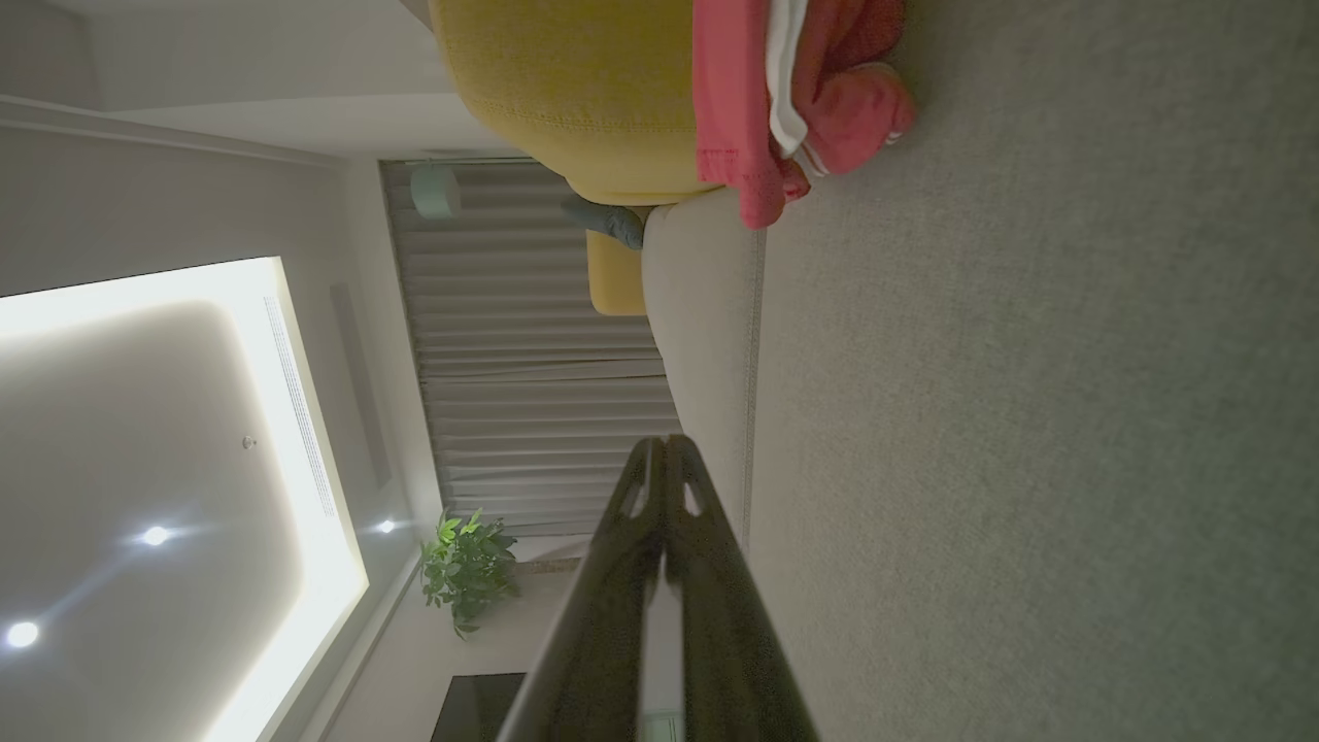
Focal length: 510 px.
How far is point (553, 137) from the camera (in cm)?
51.8
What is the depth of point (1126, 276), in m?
0.112
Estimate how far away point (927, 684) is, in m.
0.190
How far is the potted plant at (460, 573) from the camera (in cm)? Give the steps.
Real size: about 74.0 cm
Edge pixels: (428, 601), (505, 535)
Size in pixels = sqrt((505 - 428)^2 + (601 - 535)^2) = 101 px
Depth = focal length * real size / size in pixels = 510 * 74.0 / 101 = 373.7 cm
